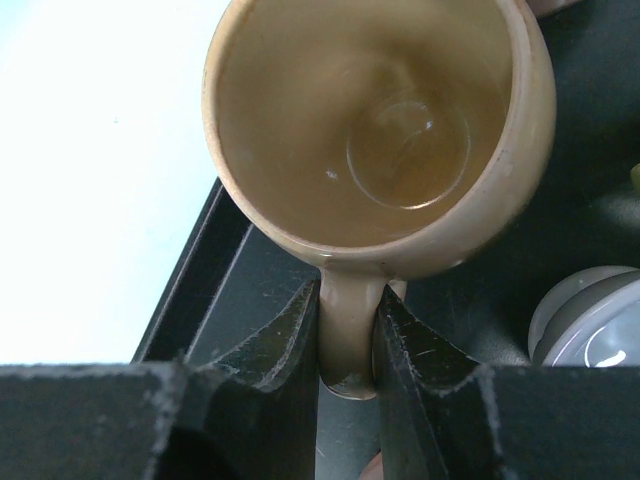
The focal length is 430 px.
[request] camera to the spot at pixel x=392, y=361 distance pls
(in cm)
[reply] 8 cm.
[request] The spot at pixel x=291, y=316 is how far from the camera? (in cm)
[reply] 11 cm.
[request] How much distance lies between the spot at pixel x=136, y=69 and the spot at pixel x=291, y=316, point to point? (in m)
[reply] 0.20 m.
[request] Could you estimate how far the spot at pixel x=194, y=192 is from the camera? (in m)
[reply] 0.24 m.
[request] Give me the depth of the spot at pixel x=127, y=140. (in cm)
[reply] 25 cm.
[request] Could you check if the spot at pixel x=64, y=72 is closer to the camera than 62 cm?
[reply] Yes.
